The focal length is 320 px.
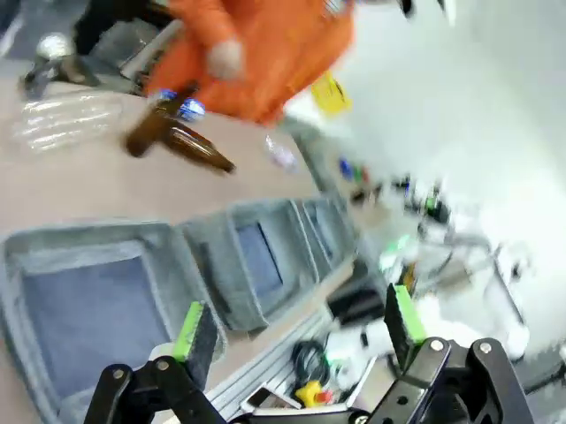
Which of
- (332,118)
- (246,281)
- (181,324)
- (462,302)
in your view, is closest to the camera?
(181,324)

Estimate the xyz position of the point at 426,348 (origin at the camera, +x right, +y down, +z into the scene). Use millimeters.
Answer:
(45, 42, 89)

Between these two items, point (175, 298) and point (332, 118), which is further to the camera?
point (332, 118)

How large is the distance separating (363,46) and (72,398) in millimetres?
3988

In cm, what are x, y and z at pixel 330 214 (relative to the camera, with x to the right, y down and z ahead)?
(16.2, -1.0, 110.8)

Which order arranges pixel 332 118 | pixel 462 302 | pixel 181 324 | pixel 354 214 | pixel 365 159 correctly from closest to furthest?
1. pixel 181 324
2. pixel 354 214
3. pixel 332 118
4. pixel 462 302
5. pixel 365 159

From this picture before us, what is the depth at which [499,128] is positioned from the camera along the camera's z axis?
278.9cm

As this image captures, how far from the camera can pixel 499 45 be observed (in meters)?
2.56

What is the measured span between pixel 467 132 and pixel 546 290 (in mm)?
1977

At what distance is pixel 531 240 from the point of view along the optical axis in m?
2.69

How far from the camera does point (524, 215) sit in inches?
107.06

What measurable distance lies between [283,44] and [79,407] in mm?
888

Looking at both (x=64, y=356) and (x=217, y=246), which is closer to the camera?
(x=64, y=356)

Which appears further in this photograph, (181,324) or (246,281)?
(246,281)

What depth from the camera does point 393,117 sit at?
11.024 ft

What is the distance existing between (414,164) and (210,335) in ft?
11.66

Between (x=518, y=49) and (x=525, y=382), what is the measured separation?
3.57 metres

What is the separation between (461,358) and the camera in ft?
0.28

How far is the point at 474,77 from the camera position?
9.345 feet

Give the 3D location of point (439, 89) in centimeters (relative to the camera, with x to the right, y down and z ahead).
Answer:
(171.7, -141.0, 306.7)

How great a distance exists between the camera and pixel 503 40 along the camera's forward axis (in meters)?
2.47

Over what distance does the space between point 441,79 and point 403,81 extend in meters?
0.45

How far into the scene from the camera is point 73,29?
1208 millimetres
